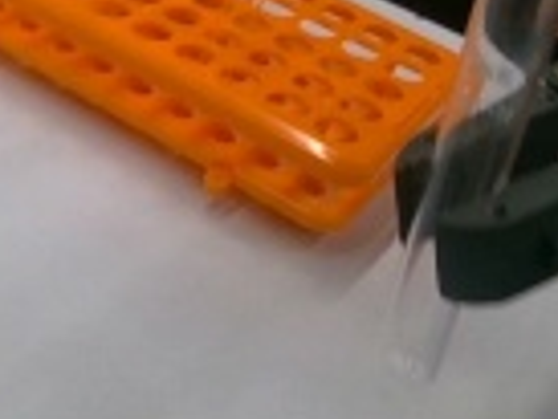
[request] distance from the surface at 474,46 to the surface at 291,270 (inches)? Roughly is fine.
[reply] It comes to 8 in.
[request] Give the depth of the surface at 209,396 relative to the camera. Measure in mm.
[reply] It's about 292 mm away.
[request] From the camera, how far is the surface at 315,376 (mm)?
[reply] 309 mm or so.
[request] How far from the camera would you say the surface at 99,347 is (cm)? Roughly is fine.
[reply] Somewhere near 30 cm.
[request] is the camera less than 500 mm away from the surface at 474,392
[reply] yep
